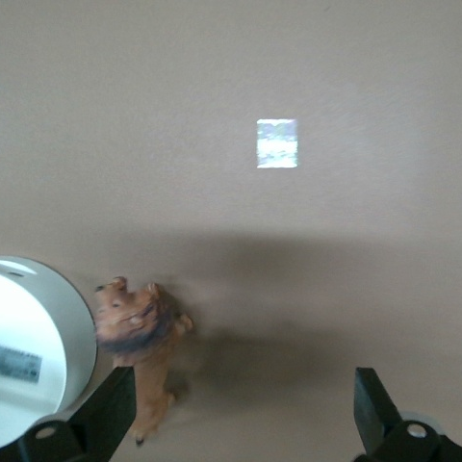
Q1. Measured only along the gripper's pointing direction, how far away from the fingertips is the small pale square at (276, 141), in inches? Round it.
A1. About 3 in, forward only.

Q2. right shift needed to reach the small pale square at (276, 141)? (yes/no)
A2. yes

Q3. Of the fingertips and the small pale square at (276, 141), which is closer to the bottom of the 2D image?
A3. The fingertips are closer to the bottom edge than the small pale square at (276, 141).

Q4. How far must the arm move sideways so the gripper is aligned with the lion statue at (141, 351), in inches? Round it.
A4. About 2 in left.

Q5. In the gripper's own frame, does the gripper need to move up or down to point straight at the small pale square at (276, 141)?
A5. You'd move up.

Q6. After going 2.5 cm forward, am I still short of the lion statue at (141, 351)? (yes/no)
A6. no

